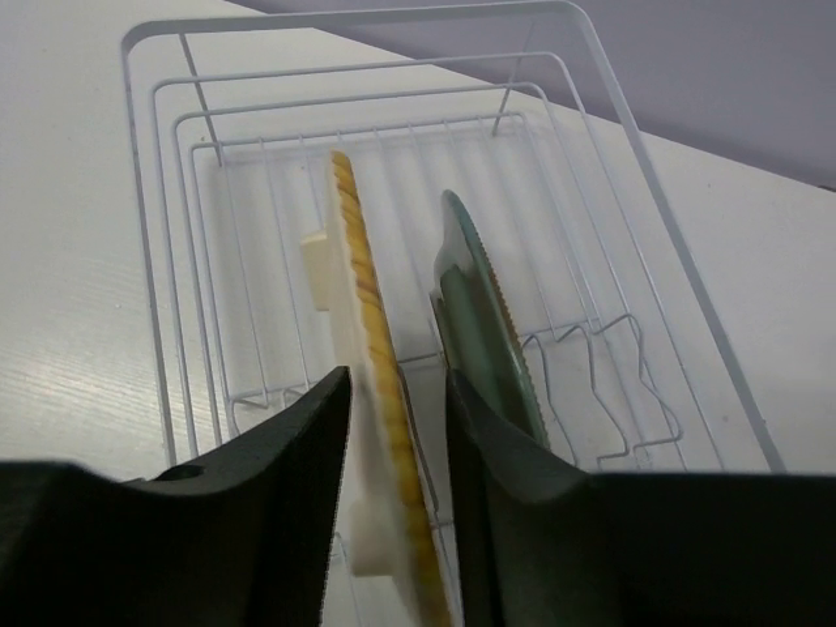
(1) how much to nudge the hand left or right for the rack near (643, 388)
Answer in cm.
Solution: right by 18.1 cm
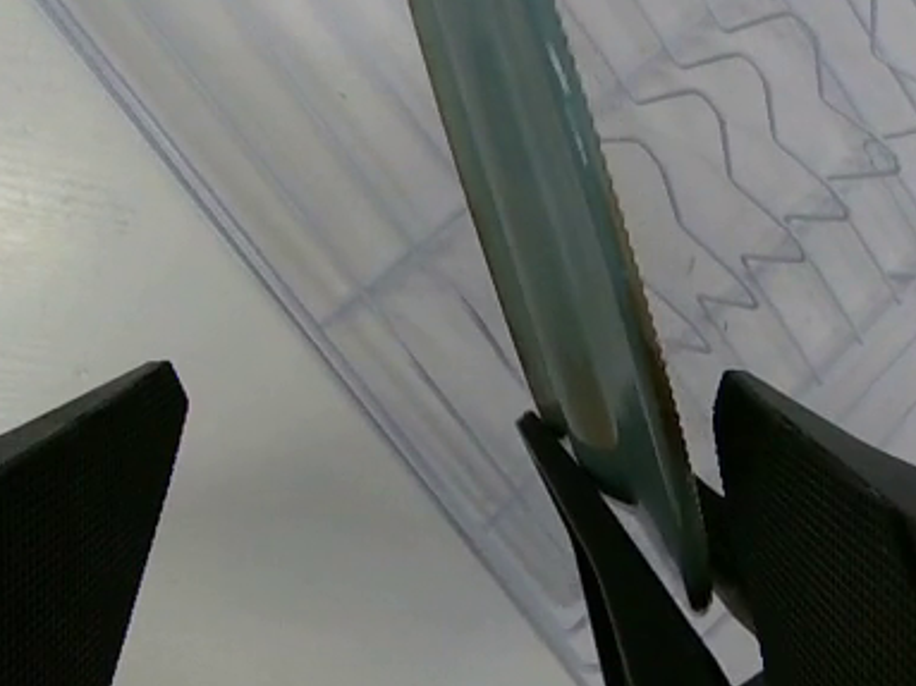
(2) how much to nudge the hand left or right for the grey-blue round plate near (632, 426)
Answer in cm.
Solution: right by 3.0 cm
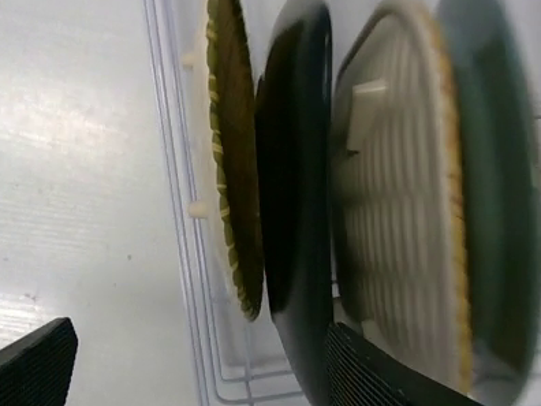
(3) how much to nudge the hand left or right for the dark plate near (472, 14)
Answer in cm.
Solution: right by 10.5 cm
